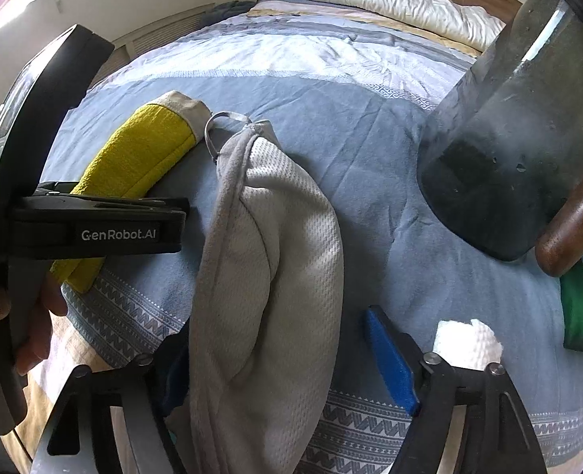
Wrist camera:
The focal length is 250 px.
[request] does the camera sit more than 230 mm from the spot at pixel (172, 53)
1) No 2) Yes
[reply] 2
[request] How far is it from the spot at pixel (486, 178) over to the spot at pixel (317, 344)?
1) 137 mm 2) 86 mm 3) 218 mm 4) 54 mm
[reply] 1
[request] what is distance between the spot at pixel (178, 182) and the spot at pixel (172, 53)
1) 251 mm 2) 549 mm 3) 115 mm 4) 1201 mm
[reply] 2
